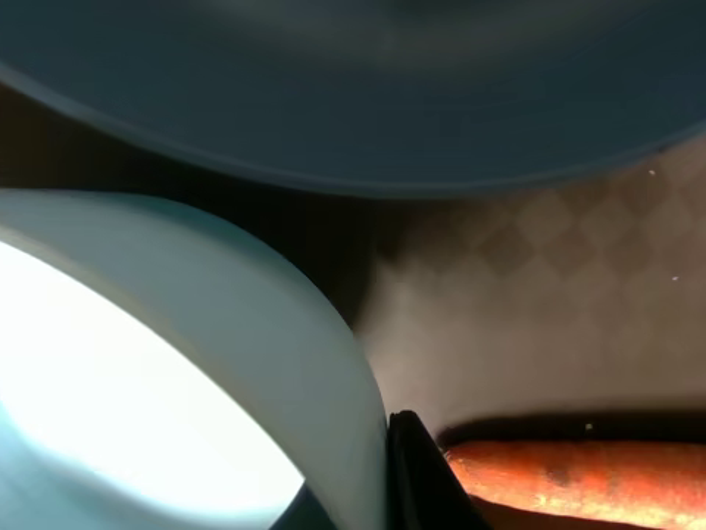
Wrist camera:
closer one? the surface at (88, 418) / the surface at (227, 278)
surface at (227, 278)
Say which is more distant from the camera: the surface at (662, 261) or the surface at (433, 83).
surface at (662, 261)
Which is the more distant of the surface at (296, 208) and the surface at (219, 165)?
surface at (296, 208)
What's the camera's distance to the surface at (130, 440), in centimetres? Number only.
12.1
